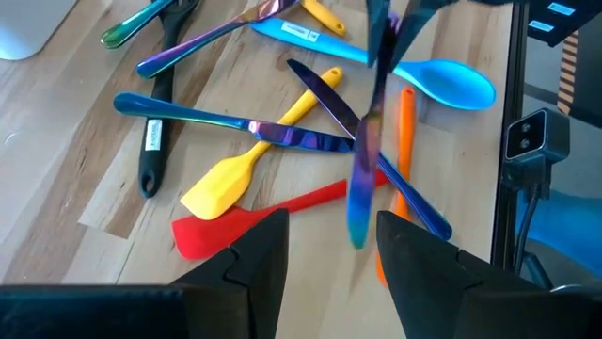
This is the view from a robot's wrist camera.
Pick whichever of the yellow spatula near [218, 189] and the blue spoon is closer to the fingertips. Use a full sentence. For the yellow spatula near [218, 189] versus the blue spoon, the item nearer the tool tip is the yellow spatula.
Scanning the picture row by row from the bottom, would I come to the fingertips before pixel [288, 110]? Yes.
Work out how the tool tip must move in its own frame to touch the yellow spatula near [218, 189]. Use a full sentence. Using the gripper's own axes, the move from the fingertips to the yellow spatula near [218, 189] is 85 mm left, 51 mm down and 151 mm forward.
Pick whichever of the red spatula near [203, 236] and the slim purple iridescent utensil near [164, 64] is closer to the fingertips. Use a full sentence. For the red spatula near [203, 236] versus the slim purple iridescent utensil near [164, 64], the item nearer the tool tip is the red spatula.
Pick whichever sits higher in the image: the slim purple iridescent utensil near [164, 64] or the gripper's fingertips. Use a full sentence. The slim purple iridescent utensil near [164, 64] is higher in the image.
